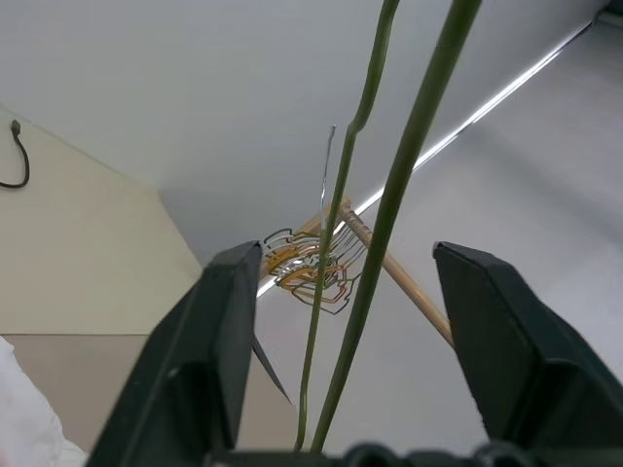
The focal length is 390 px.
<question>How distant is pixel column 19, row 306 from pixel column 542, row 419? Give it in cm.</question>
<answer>Approx. 41.3 centimetres</answer>
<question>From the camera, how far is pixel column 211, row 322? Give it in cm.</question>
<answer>Approx. 6.8 centimetres</answer>
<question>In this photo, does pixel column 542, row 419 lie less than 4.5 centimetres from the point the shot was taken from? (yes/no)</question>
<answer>No</answer>
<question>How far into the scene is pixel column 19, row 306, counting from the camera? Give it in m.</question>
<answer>Approx. 0.344 metres</answer>
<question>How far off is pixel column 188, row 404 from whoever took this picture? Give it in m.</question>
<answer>Approx. 0.068 metres</answer>
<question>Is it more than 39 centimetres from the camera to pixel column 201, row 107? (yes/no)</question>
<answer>Yes</answer>
